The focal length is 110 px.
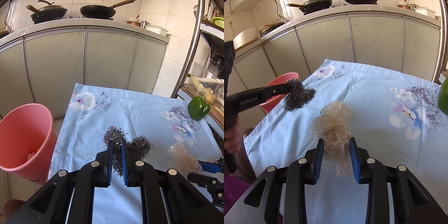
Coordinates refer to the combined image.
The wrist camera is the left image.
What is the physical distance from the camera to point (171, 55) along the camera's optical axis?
80.3cm

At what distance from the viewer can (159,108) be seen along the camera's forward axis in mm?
334

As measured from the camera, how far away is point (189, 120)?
31.2 centimetres

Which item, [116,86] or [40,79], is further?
[116,86]

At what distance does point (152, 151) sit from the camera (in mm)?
216

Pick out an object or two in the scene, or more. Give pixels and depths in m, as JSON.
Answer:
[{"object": "blue floral tablecloth", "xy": [135, 113], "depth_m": 0.302}, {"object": "steel wool scourer", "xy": [116, 137], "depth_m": 0.130}]

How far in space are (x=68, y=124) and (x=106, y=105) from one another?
124 millimetres

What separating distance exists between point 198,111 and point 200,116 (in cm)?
2.7

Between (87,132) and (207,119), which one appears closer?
(87,132)

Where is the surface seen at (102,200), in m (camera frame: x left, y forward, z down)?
(0.018, 0.128, 0.142)

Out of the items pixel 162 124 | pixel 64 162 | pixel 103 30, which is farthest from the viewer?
pixel 103 30

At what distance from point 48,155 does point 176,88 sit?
608mm

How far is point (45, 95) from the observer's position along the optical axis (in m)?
0.651

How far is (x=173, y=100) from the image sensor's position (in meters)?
0.372

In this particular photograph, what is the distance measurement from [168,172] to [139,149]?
0.075 meters

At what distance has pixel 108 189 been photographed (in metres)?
0.144

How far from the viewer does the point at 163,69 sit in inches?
36.99

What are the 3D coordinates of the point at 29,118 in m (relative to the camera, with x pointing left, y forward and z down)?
(0.282, 0.284, 0.018)
